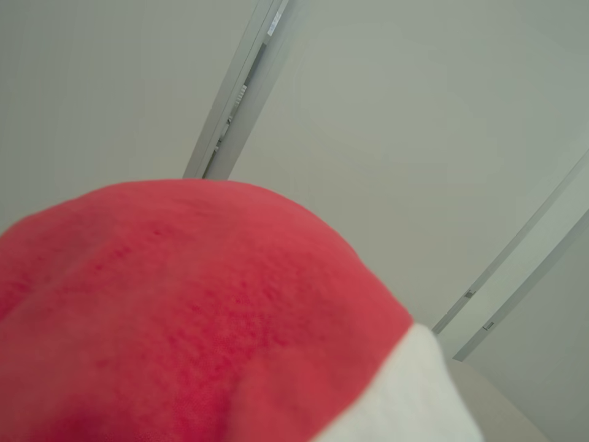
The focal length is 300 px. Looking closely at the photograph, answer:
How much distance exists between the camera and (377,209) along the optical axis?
0.79 m

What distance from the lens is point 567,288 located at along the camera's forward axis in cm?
76.7

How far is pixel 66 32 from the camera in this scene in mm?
374

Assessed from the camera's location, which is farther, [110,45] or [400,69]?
[400,69]

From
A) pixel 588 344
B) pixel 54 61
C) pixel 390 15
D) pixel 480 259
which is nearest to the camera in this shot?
pixel 54 61

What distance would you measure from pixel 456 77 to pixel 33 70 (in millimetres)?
738

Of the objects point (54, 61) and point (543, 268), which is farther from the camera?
point (543, 268)

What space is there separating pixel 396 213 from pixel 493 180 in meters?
0.32

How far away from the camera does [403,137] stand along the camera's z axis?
67.9cm

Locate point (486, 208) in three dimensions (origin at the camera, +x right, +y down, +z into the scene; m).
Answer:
(0.590, -0.039, 0.930)

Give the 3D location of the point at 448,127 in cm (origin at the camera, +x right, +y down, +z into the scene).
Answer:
(36.0, -21.9, 70.4)

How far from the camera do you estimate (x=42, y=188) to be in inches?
18.28

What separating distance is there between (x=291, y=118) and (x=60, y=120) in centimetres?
37.0

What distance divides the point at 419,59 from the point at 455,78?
0.351 ft

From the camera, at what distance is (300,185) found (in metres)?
0.66

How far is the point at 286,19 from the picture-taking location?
474 mm

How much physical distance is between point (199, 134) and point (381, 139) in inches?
15.20

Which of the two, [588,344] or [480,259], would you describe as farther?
[480,259]

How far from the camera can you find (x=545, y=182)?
0.92 metres

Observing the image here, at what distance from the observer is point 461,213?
906 mm

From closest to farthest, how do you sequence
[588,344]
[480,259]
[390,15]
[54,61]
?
1. [54,61]
2. [390,15]
3. [588,344]
4. [480,259]

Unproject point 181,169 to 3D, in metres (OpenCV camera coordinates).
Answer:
(-0.207, -0.095, 0.546)

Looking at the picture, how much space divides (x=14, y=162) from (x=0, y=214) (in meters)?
0.10
